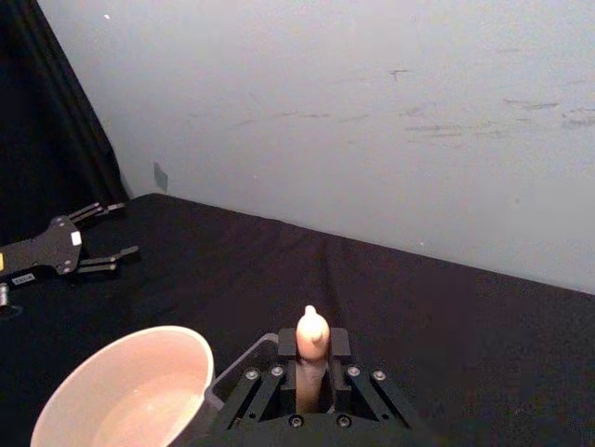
Relative to the camera, pixel column 359, row 243 sits at a depth of 504mm.
In the depth comparison of pixel column 46, row 47 and pixel column 551, row 306, the closer one is pixel column 551, row 306.
From the lens, pixel column 576, row 188 is about 320mm away.
Depth-wise, of pixel column 133, row 356 and pixel column 375, row 56, the nearer is pixel column 133, row 356.
In this image, the depth of pixel column 390, row 275 is roughly 432mm.
